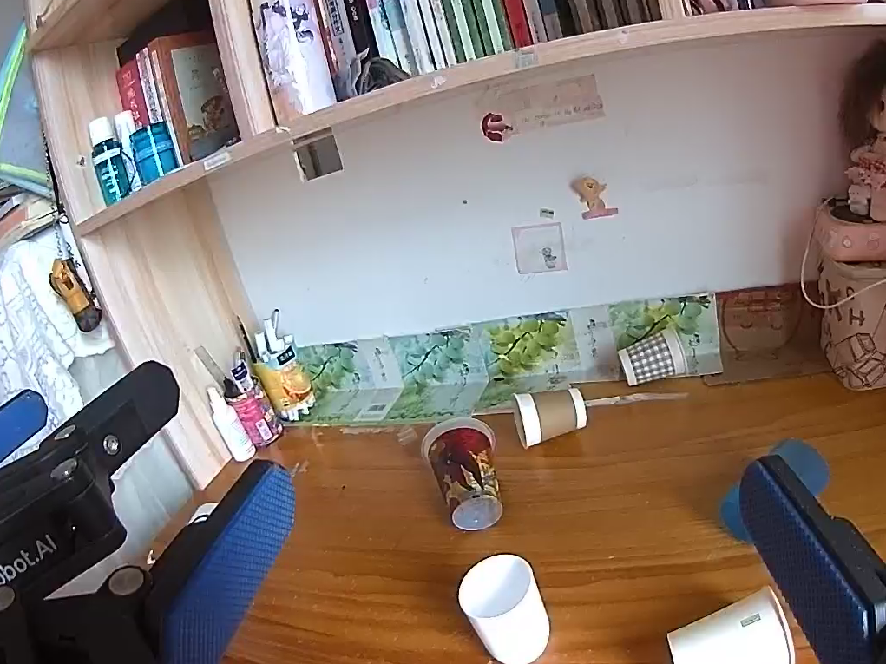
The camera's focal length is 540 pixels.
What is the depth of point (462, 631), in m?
0.426
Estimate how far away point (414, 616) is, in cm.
45.1
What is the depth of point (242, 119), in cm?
43.6
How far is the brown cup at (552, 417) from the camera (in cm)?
68.1
